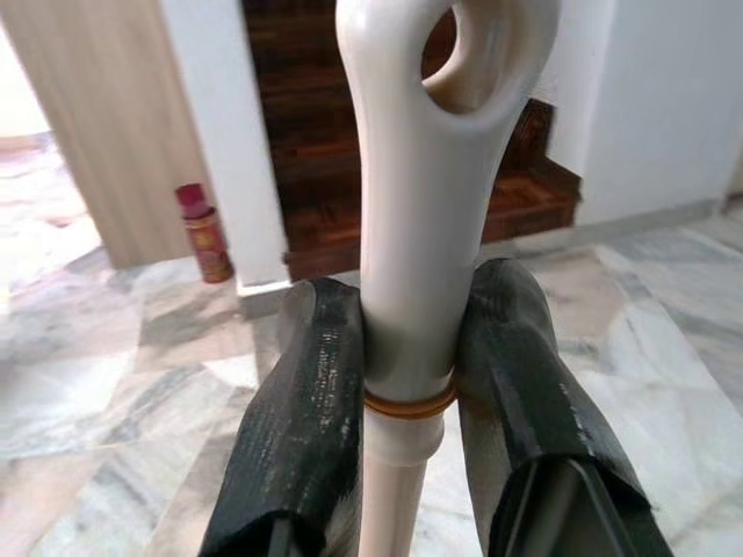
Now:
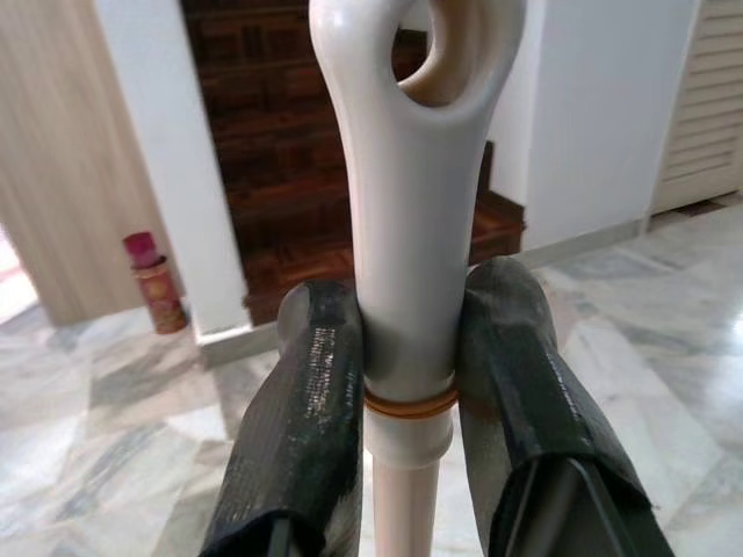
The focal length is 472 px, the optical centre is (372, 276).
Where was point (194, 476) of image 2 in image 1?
[224, 418]
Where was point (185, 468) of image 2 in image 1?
[217, 410]
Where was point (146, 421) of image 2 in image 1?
[188, 363]
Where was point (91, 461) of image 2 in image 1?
[136, 394]
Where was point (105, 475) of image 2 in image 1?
[147, 408]
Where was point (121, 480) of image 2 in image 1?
[161, 415]
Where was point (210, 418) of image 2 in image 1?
[245, 366]
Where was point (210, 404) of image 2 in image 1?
[246, 353]
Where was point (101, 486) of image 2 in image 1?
[144, 417]
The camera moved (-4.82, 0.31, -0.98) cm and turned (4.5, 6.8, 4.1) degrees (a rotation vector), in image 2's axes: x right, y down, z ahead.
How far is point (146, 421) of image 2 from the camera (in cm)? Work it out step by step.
Match in image 1: (188, 363)
Lens distortion: small
With the camera's turn undone = (188, 363) rotated by (-4.5, -6.8, -4.1) degrees = (124, 424)
Disparity in x = 124 − 146 = -22 px
Pixels from centre = 124 − 372 = -248 px
Depth = (focal length × move right − pixels from centre × move ahead) ÷ disparity = (472 × (-4.82) − (-248) × (-0.98)) ÷ (-22) = (-2275.04 − 243.04) ÷ (-22) = -2518.08 ÷ (-22) = 114.5 cm
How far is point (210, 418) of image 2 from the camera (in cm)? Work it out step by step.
Match in image 1: (245, 366)
Lens distortion: small
With the camera's turn undone = (245, 366) rotated by (-4.5, -6.8, -4.1) degrees = (188, 421)
Disparity in x = 188 − 210 = -22 px
Pixels from centre = 188 − 372 = -184 px
Depth = (focal length × move right − pixels from centre × move ahead) ÷ disparity = (472 × (-4.82) − (-184) × (-0.98)) ÷ (-22) = (-2275.04 − 180.32) ÷ (-22) = -2455.36 ÷ (-22) = 111.6 cm
